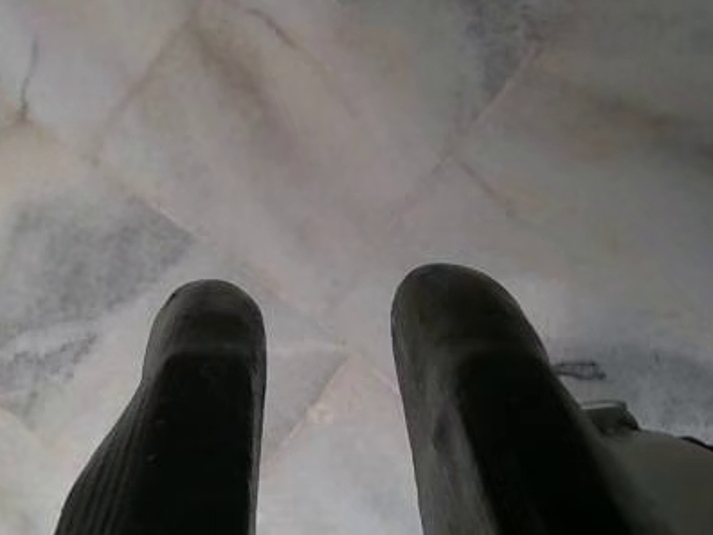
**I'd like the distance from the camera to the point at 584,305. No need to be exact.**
65 centimetres

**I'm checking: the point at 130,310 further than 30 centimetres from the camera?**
yes

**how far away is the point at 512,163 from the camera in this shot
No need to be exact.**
67 centimetres

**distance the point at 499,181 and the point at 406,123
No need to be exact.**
10 centimetres

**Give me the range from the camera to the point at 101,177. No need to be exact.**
70 centimetres

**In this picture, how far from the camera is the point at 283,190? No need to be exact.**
68 centimetres

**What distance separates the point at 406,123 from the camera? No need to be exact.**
68 centimetres

